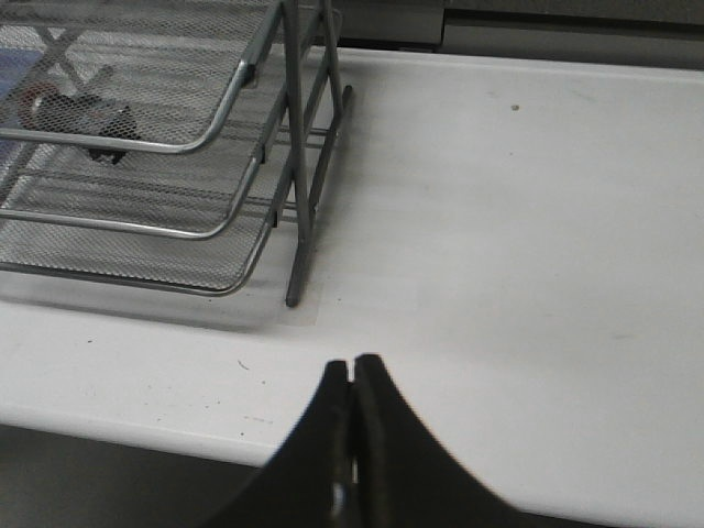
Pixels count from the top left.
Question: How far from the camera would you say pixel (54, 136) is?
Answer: 30.5cm

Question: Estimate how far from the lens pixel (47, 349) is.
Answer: 40.3cm

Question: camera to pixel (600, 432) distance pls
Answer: 35.2cm

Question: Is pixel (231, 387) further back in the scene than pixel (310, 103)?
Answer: No

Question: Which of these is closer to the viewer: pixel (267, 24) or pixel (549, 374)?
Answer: Pixel (267, 24)

